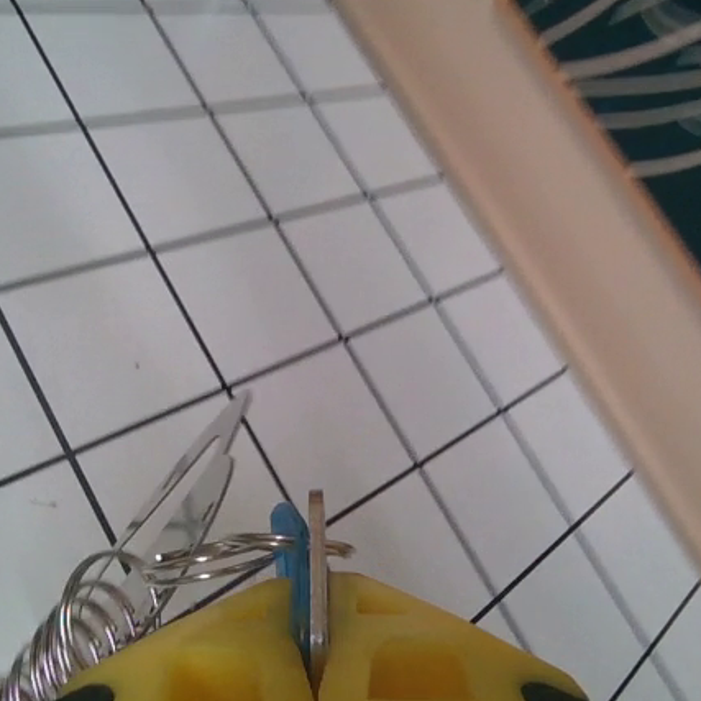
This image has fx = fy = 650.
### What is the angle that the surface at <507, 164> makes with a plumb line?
1 deg.

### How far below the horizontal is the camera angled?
48 deg.

